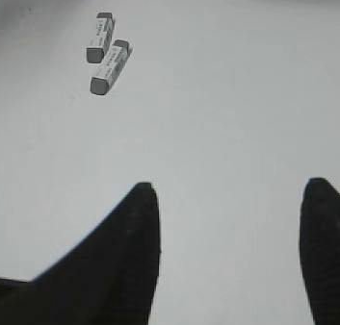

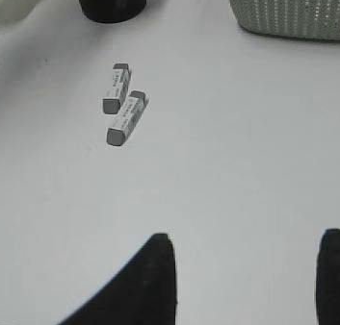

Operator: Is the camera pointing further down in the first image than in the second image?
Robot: yes
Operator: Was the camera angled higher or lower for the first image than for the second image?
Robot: lower
